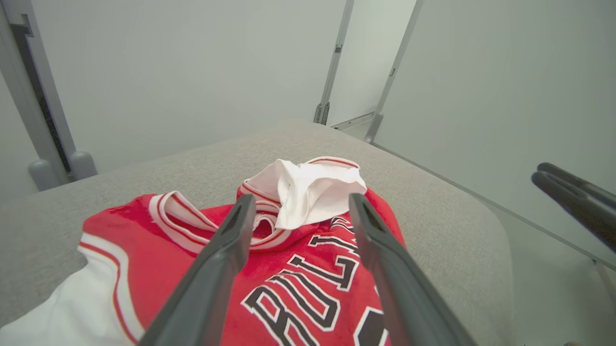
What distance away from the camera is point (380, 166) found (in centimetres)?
47.0

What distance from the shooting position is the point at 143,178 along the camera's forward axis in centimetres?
30.3

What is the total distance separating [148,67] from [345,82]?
98.7 cm

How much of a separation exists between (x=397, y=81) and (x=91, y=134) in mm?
1153

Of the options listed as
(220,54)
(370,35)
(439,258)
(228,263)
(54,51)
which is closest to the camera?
(228,263)

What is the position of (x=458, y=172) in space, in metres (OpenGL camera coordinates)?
(0.687, -0.022, -1.059)

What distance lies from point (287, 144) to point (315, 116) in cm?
81.5

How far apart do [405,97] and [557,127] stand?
0.558 m

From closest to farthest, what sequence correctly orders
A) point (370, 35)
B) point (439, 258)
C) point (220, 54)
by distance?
point (439, 258) → point (220, 54) → point (370, 35)

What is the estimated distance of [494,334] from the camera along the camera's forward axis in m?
0.231

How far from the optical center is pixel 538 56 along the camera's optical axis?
2.489 ft

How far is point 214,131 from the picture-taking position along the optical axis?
0.793 meters

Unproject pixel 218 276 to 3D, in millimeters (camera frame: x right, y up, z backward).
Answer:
(-25, -31, -67)

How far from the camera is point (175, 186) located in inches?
11.61

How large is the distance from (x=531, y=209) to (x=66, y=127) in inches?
59.40

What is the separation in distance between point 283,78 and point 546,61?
0.908 meters

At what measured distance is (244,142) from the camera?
0.444m

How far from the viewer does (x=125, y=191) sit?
0.276 m

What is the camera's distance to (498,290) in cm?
27.9

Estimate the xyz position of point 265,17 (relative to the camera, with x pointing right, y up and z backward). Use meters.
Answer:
(-0.124, 0.459, -0.714)

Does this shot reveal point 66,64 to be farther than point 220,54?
No

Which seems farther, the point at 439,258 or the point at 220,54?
the point at 220,54

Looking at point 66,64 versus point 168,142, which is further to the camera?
point 168,142
